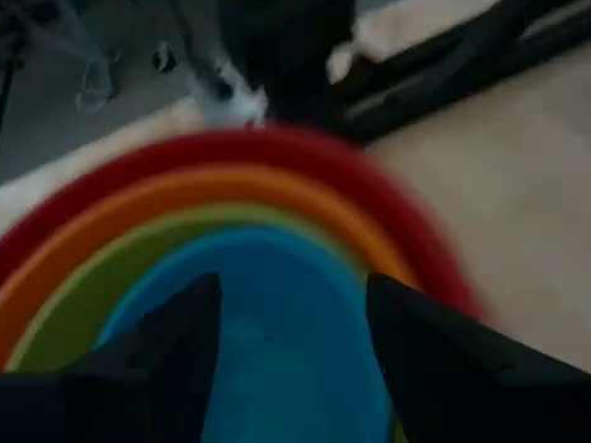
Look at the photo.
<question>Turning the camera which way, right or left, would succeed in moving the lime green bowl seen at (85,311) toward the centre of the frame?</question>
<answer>Left.</answer>
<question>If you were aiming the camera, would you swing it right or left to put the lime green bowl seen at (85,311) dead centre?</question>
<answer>Left.</answer>
